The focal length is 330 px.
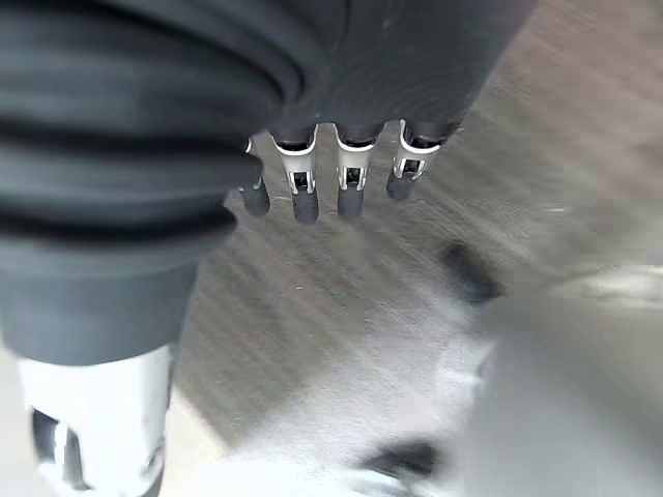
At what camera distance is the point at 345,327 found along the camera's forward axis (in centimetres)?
65.9

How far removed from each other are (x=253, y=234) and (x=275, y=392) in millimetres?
352

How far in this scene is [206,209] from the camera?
0.208ft

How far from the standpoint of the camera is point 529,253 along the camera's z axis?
1.789 ft

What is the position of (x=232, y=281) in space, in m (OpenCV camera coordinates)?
(-0.188, 0.032, 0.735)

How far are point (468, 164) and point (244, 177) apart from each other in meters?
0.589

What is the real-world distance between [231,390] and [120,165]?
0.795 metres

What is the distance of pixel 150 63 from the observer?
42 millimetres

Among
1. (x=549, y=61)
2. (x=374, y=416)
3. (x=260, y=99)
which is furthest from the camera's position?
(x=374, y=416)

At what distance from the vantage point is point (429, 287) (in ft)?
1.971

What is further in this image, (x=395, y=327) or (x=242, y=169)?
(x=395, y=327)

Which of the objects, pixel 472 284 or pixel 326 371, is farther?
pixel 326 371

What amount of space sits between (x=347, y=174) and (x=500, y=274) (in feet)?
1.631

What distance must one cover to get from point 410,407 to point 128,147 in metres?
0.681

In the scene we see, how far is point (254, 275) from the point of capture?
28.21 inches

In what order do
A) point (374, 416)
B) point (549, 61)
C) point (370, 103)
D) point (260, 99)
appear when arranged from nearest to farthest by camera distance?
point (260, 99) → point (370, 103) → point (549, 61) → point (374, 416)

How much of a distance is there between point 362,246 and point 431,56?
1.844ft

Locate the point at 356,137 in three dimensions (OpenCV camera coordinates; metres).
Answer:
(0.016, -0.052, 0.131)

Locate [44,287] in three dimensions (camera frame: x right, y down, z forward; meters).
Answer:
(-0.040, 0.003, 0.048)

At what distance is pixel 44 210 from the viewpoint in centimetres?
4.6

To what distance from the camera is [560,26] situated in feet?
1.671

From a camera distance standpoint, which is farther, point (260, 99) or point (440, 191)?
point (440, 191)

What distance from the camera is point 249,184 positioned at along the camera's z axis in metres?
0.072
